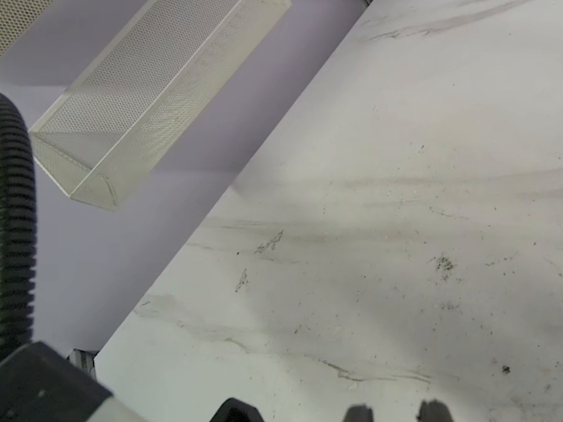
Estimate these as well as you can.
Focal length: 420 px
- depth of point (521, 179)
Use cm.
- Approximately 33.7 cm
- I'd like the distance from the camera to point (31, 3). Use cm.
- Approximately 46.0 cm
- Q: distance between point (521, 179) and point (375, 51), in cm?
- Approximately 33.1 cm
- At what distance from the camera does point (459, 68) appear, in cm?
- Approximately 45.7 cm
- Could you check if point (316, 214) is closer to the camera than 24 cm? Return a boolean.
- False
- Is it point (334, 319) or point (107, 170) that's closer to the camera?
- Point (334, 319)
- Is point (375, 51) out past 89 cm from the camera? Return a boolean.
- False
